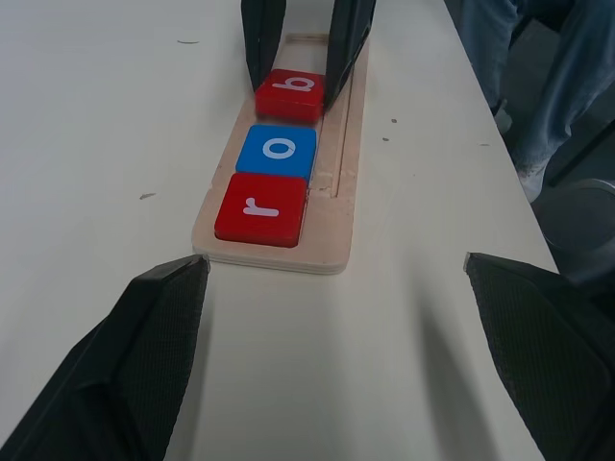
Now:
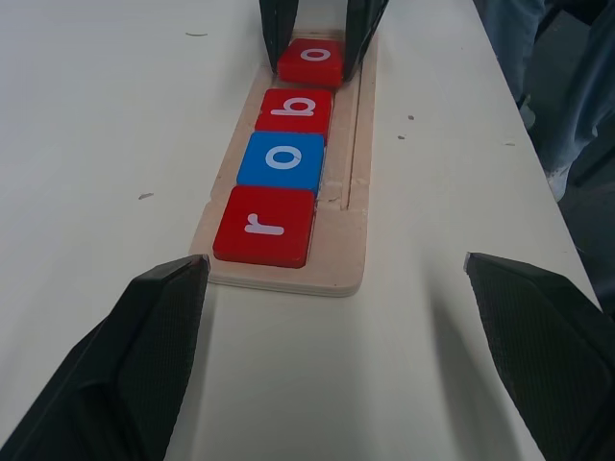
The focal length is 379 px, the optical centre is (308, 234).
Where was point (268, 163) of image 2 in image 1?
[265, 153]
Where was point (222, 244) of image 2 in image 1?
[222, 225]
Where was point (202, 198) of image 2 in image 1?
[201, 184]
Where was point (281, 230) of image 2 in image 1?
[276, 212]
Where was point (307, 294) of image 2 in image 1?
[300, 271]
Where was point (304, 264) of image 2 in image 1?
[296, 244]
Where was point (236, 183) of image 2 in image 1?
[235, 171]
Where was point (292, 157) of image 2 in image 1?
[287, 148]
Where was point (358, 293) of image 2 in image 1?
[345, 272]
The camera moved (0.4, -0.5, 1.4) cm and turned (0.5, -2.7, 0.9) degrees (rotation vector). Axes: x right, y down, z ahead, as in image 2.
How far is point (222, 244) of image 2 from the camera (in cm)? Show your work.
In image 1: (222, 225)
Lens distortion: small
With the camera's turn undone = (222, 225) rotated by (-0.5, 2.7, -0.9) degrees = (241, 230)
Disparity in x = 241 − 222 = 19 px
Pixels from centre = 241 − 308 = -67 px
Depth = (focal length × move right − pixels from centre × move ahead) / disparity = (379 × 0.4 − (-67) × 1.4) / 19 = (151.6 − (-93.8)) / 19 = 245.4 / 19 = 12.9 cm
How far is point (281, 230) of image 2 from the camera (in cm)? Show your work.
In image 1: (276, 212)
Lens distortion: small
With the camera's turn undone = (276, 212) rotated by (-0.5, 2.7, -0.9) degrees = (294, 216)
Disparity in y = 216 − 230 = -14 px
Pixels from centre = 216 − 234 = -18 px
Depth = (focal length × move down − pixels from centre × move ahead) / disparity = (379 × (-0.5) − (-18) × 1.4) / (-14) = (-189.5 − (-25.2)) / (-14) = -164.3 / (-14) = 11.7 cm
